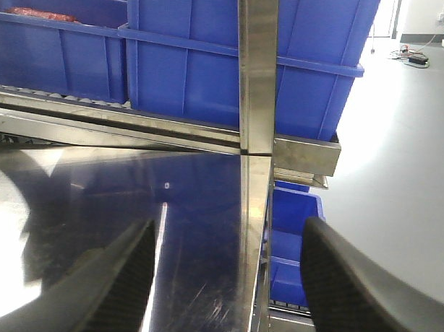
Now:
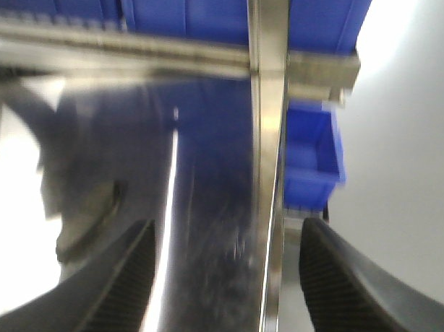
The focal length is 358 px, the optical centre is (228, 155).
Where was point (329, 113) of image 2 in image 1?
[315, 196]
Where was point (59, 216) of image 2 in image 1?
[39, 283]
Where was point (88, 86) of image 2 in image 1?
[86, 158]
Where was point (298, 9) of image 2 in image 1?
[284, 98]
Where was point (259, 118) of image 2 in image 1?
[247, 193]
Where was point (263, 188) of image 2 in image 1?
[249, 260]
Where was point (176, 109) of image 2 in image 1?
[167, 182]
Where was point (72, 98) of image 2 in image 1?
[68, 167]
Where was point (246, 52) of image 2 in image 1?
[237, 133]
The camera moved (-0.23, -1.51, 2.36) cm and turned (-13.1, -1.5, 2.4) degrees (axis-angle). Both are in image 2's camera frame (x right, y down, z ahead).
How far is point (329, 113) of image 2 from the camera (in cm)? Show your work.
Match in image 1: (315, 196)
Lens distortion: small
With the camera's turn undone = (315, 196) rotated by (13.1, 1.5, -2.4) degrees = (325, 110)
Shift in x = 325 - 329 = -4 px, too small to triangulate
Depth ≈ 125.4 cm
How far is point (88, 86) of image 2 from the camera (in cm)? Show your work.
Match in image 1: (86, 158)
Lens distortion: small
With the camera's turn undone = (86, 158) rotated by (13.1, 1.5, -2.4) degrees = (92, 81)
Shift in y = 81 - 86 = -5 px, too small to triangulate
Depth ≈ 64.8 cm
